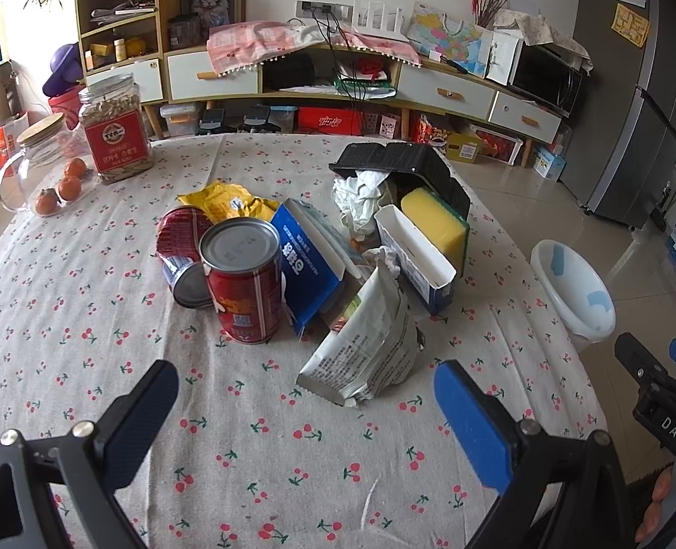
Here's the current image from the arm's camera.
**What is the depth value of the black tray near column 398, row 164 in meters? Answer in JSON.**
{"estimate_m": 0.230}

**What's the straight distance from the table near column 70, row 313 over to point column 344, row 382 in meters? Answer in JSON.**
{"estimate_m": 0.258}

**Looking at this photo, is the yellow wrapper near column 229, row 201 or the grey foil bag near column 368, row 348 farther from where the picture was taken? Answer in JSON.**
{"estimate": "yellow wrapper"}

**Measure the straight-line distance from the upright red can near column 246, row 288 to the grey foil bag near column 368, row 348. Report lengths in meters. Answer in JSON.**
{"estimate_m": 0.088}

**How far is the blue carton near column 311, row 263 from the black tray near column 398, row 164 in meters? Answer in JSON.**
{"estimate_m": 0.106}

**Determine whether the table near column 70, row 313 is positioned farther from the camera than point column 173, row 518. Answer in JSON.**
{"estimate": true}

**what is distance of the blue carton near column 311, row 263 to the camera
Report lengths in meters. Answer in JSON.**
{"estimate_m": 0.211}

